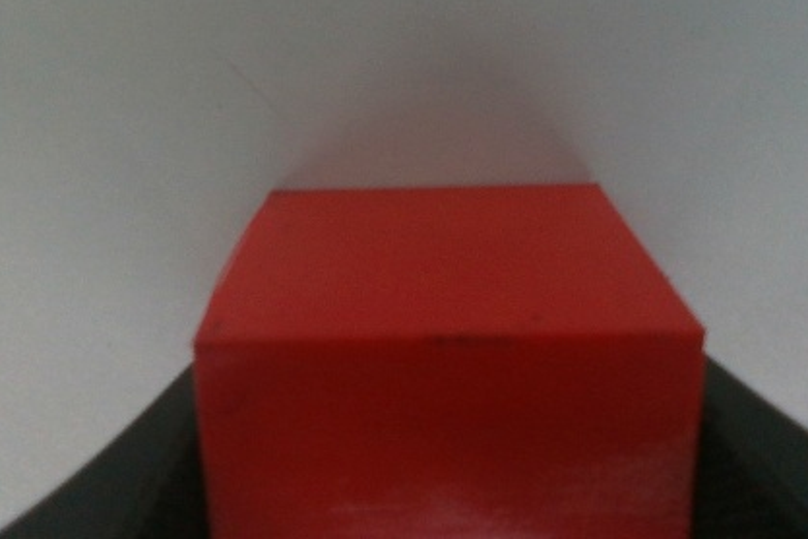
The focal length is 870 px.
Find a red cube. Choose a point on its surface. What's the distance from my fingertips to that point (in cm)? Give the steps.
Where the fingertips would meet: at (438, 405), depth: about 11.9 cm
Red cube: at (450, 338), depth: about 8.9 cm
Forward = object depth - fingertip depth = 8.9 - 11.9 = -3.0 cm
Right of the fingertips: about 0.0 cm
Down from the fingertips: about -1.4 cm
Total distance = sqrt(forward^2 + right^2 + down^2) = sqrt((-3.0)^2 + 0.0^2 + (-1.4)^2) = 3.3 cm
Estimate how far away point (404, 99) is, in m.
0.125
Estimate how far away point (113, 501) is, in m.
0.080
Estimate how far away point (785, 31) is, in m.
0.122
